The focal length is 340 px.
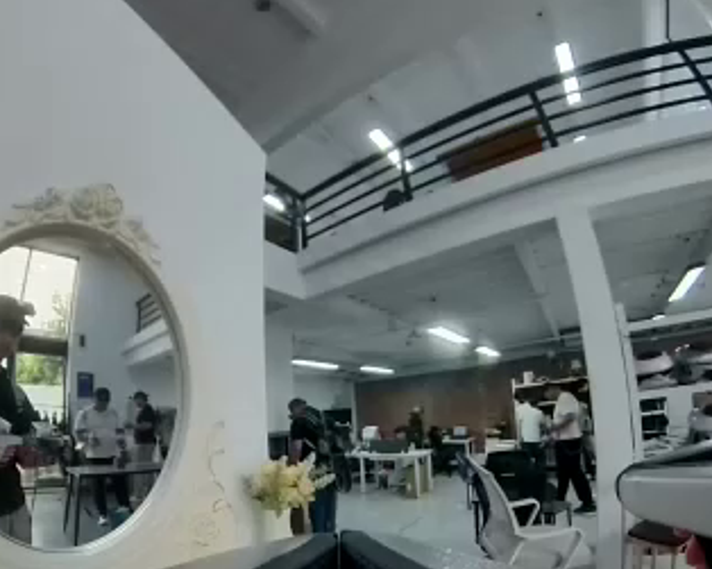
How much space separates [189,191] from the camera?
0.78 meters

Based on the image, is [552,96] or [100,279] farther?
[552,96]

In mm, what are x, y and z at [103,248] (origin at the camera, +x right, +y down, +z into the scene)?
(-484, -89, 581)

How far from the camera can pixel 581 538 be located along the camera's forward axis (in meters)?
1.12

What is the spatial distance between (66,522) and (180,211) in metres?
0.66

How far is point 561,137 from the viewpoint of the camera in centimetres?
247.6

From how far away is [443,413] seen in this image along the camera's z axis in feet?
16.74

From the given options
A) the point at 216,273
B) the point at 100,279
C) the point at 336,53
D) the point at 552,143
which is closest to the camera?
the point at 100,279

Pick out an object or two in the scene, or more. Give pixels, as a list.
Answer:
- mirror [51,391]

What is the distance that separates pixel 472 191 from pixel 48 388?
257.5 centimetres

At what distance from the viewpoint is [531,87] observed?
260.9cm

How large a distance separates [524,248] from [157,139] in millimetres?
2668

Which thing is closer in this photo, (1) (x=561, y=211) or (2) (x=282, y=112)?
(1) (x=561, y=211)

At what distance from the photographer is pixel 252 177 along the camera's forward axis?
102.7 cm

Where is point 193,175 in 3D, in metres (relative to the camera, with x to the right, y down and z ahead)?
(-0.393, -0.280, 0.805)

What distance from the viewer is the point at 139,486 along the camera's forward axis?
48.7 cm

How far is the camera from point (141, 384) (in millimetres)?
567

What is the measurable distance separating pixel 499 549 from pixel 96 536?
5.437ft
